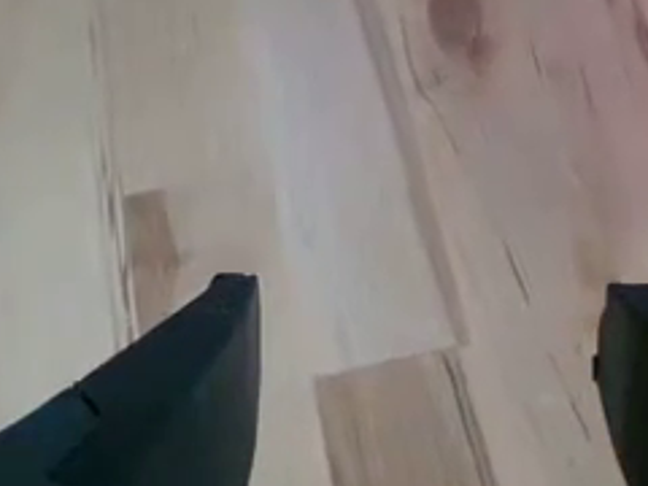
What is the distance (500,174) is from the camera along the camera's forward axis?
25.0 centimetres

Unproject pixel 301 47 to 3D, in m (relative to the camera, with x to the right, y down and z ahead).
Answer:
(-0.007, -0.061, 0.267)

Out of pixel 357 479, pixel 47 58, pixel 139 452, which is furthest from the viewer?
pixel 47 58

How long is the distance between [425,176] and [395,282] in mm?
32

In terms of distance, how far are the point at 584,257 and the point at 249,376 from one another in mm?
163

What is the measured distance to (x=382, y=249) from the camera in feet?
0.805

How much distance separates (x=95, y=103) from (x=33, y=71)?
0.95 inches

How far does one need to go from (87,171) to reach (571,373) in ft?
0.483

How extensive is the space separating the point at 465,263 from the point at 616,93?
7.1cm

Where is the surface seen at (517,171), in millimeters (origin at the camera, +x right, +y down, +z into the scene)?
(56, -21, 250)

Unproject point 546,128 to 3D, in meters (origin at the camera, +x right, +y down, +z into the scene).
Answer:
(0.065, -0.034, 0.253)

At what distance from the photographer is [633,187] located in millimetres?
246

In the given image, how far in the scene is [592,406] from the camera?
22.8 cm

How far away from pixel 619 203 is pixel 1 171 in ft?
0.588

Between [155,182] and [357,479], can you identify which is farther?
[155,182]

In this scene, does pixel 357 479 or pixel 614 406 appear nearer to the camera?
pixel 614 406

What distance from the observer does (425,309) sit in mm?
239

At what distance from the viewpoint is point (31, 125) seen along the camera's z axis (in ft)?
0.867

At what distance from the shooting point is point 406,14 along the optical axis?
26.9 cm

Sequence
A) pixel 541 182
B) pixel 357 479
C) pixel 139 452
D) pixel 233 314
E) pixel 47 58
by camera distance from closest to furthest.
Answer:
1. pixel 139 452
2. pixel 233 314
3. pixel 357 479
4. pixel 541 182
5. pixel 47 58

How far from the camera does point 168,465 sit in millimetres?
72

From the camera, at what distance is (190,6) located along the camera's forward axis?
0.274 metres
